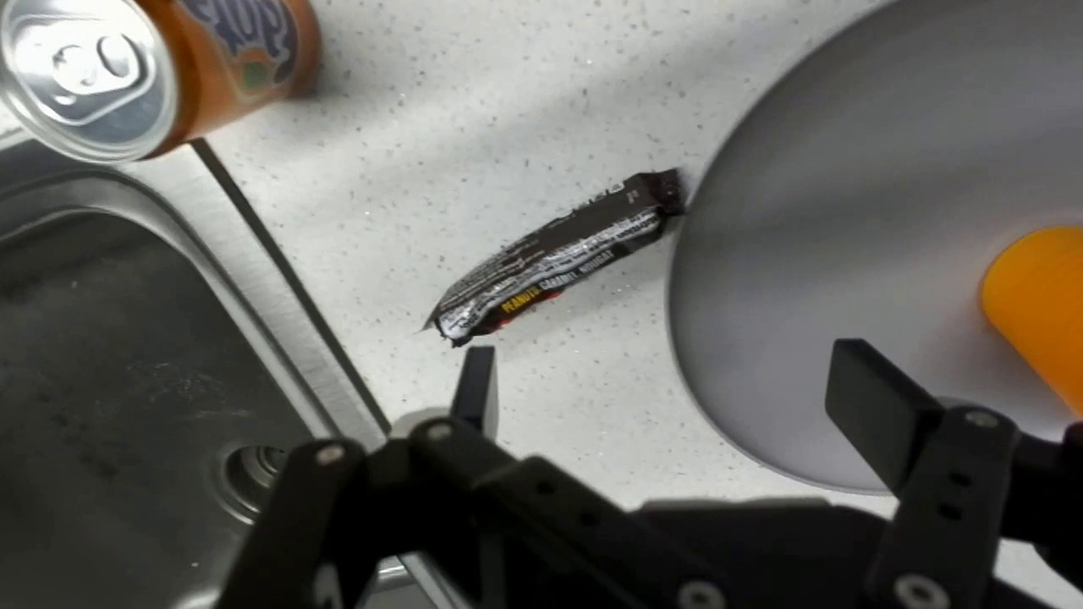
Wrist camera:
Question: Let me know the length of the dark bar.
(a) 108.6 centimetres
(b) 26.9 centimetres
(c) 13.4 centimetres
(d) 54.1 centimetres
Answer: (c) 13.4 centimetres

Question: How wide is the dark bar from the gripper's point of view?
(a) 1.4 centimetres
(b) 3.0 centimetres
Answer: (b) 3.0 centimetres

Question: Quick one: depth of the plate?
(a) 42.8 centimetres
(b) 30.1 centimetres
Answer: (b) 30.1 centimetres

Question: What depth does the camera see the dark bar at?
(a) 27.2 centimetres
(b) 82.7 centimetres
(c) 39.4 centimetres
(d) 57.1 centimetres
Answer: (a) 27.2 centimetres

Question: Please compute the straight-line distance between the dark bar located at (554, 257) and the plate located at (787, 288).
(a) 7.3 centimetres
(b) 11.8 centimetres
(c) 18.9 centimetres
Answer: (b) 11.8 centimetres

